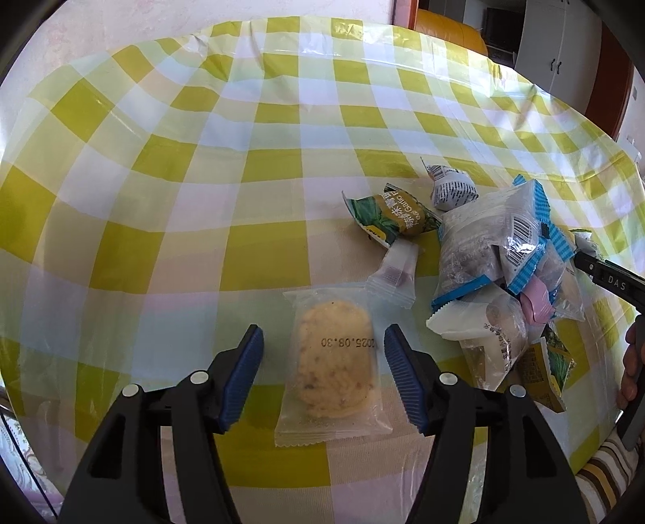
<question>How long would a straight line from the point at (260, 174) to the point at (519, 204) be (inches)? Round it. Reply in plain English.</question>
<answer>Straight-line distance, the point at (260, 174) to the point at (519, 204): 8 inches.</answer>
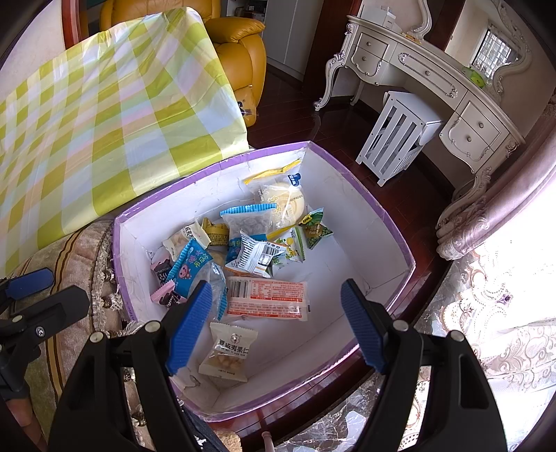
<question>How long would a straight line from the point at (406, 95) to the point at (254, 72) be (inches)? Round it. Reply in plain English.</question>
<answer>Straight-line distance, the point at (406, 95) to the point at (254, 72): 31 inches.</answer>
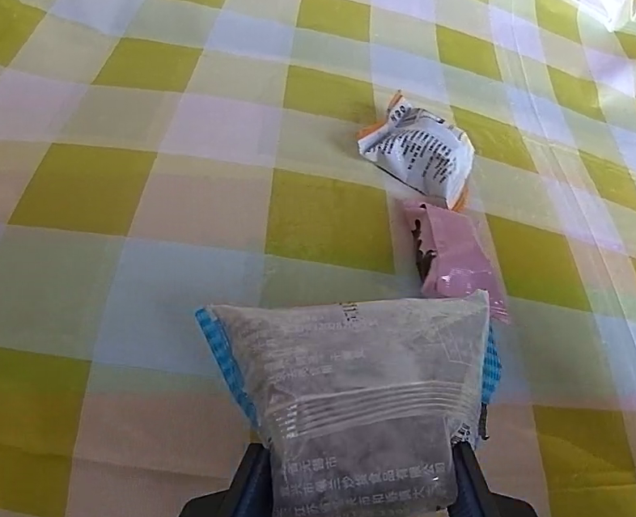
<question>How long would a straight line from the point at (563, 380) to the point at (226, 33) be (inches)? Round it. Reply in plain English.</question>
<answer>Straight-line distance, the point at (563, 380) to the point at (226, 33): 12 inches.</answer>
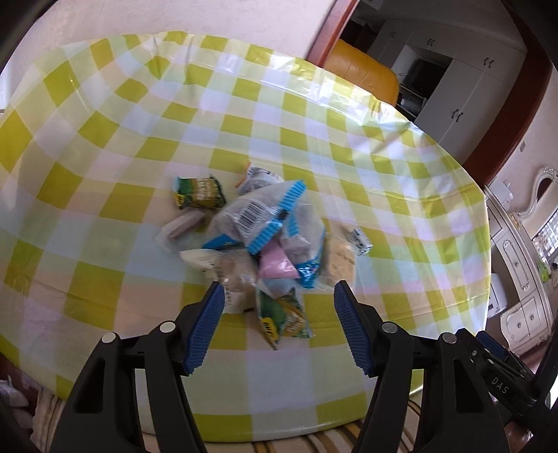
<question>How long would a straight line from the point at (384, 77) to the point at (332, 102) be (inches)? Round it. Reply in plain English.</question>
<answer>Straight-line distance, the point at (384, 77) to the point at (332, 102): 43 inches.</answer>
